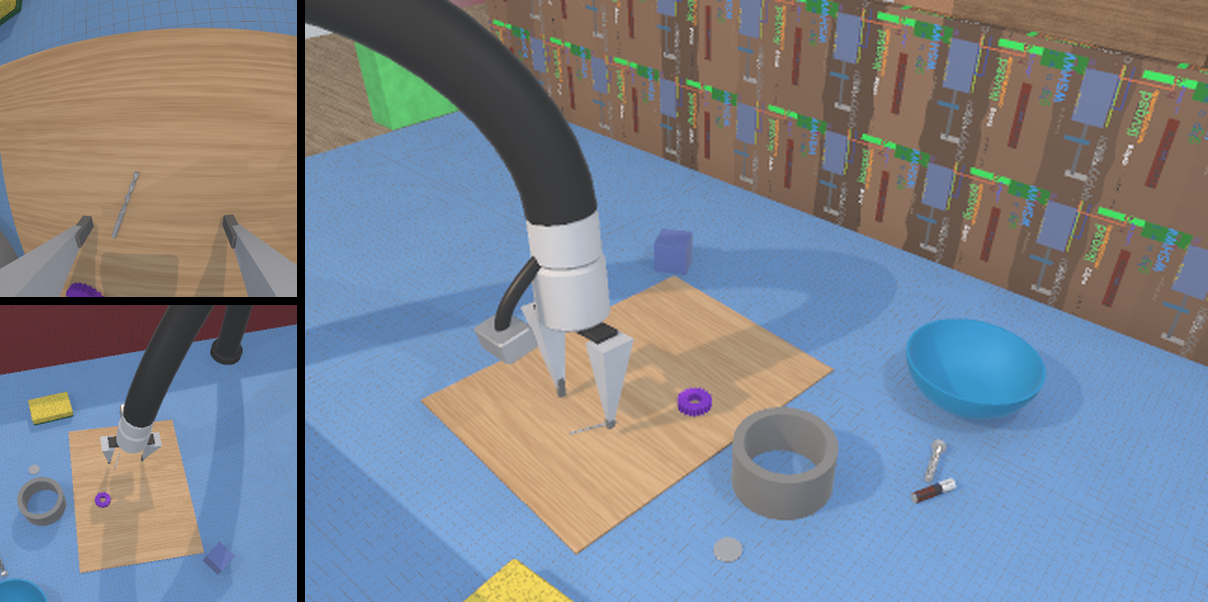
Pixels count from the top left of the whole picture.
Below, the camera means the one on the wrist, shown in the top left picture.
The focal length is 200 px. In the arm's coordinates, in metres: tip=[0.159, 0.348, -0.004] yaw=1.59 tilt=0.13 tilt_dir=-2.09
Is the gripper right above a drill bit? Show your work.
Drill bit: at (124, 206)
Going straight down, the gripper lands at: (158, 218)
Error right in the image: about -0.019 m
Error up in the image: about 0.007 m
Image right, in the arm's axes = (cos(yaw), sin(yaw)) = (cos(1.59), sin(1.59)) = (-0.019, 1.000)
Image up, in the arm's axes = (-sin(yaw), cos(yaw)) = (-1.000, -0.019)
Move = error right * image right + error up * image up = -0.019 * (-0.019, 1.000) + 0.007 * (-1.000, -0.019) = (-0.007, -0.019) m
Target = tip + move = (0.159, 0.348) + (-0.007, -0.019) = (0.152, 0.329) m
Length of the move = sqrt((-0.007)^2 + (-0.019)^2) = 0.02025 m
Lined up (within 0.02 m)? 0.02025 >= 0.02, so no
